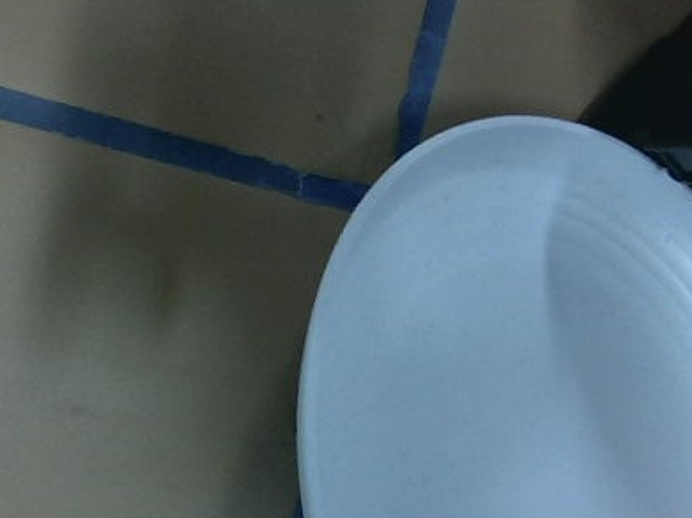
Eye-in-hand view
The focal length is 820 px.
The spot at pixel x=121, y=232 — depth?
1. 479 mm
2. 262 mm
2
What is the direct line distance between the spot at pixel x=363, y=43 and the spot at pixel x=142, y=149?
1. 81 mm
2. 157 mm
1
The spot at pixel x=291, y=131: more than 100 mm from the lens or not?
1. No
2. Yes
2
Could you work out the distance between the spot at pixel x=29, y=50 and the spot at pixel x=291, y=131?
1. 85 mm
2. 55 mm
3. 36 mm
1
In three-dimensional space, how far apart are the spot at pixel x=354, y=94 and the spot at pixel x=469, y=297?
1. 163 mm
2. 81 mm
2
Need depth of the spot at pixel x=354, y=94 from the camera.
1. 482 mm
2. 276 mm
3. 841 mm
2
